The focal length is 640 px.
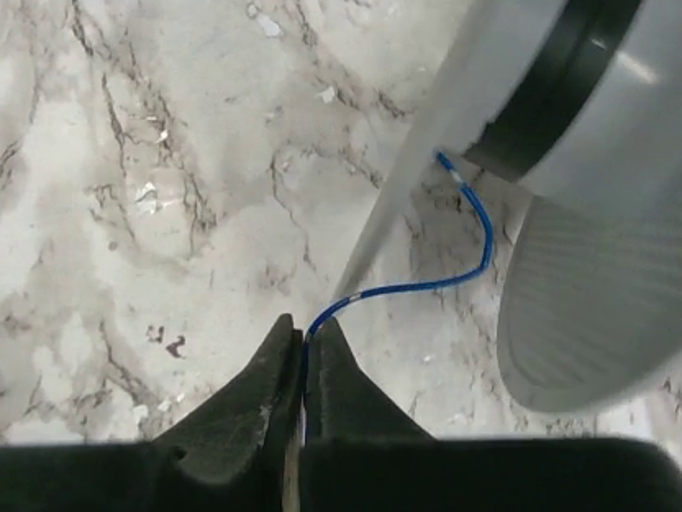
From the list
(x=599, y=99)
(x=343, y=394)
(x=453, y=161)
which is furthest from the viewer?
(x=453, y=161)

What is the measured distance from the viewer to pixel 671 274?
14.0 centimetres

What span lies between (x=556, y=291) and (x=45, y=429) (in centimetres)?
23.2

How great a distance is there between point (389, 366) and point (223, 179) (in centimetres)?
11.3

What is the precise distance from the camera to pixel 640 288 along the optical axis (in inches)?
5.91

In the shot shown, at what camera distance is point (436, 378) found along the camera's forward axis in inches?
11.47

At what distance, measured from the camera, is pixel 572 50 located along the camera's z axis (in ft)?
0.489

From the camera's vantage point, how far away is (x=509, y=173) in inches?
7.26

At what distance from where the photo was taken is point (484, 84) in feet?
0.521

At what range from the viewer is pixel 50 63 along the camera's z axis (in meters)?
0.292

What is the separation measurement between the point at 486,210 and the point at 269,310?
4.25 inches

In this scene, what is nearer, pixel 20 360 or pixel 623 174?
pixel 623 174

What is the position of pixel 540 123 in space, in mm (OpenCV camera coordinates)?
(50, -33, 162)

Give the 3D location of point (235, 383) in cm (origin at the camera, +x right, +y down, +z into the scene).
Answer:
(-1.7, 2.0, 10.1)

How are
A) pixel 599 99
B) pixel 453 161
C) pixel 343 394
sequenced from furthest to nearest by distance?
1. pixel 453 161
2. pixel 599 99
3. pixel 343 394

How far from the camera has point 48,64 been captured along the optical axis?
0.292 m

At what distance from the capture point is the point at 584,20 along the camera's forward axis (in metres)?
0.147

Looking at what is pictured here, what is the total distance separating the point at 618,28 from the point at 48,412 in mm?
274

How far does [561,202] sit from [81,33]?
0.751 ft

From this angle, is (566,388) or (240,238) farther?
(240,238)

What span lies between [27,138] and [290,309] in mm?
144

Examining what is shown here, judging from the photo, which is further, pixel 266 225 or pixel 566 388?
pixel 266 225

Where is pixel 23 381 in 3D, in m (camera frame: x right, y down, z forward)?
(-0.144, 0.057, 0.292)
